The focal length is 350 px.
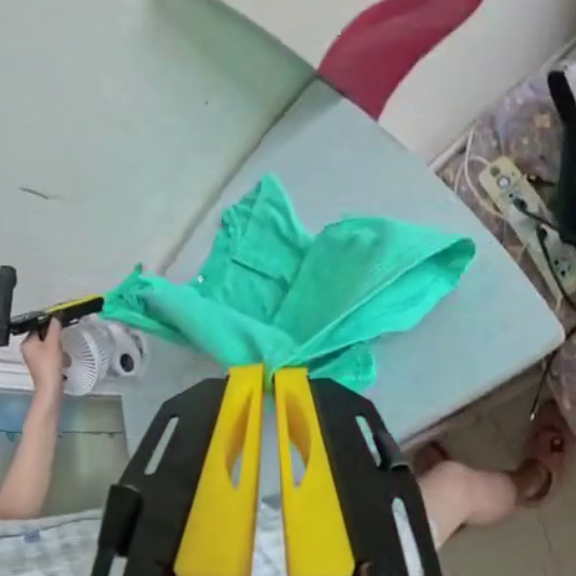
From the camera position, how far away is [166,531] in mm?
55

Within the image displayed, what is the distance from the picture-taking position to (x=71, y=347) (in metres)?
0.709

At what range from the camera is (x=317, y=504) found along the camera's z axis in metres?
0.064

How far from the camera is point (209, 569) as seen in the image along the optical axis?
0.049 metres

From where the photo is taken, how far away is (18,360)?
78.1 centimetres

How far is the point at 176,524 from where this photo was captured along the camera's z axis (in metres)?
0.057
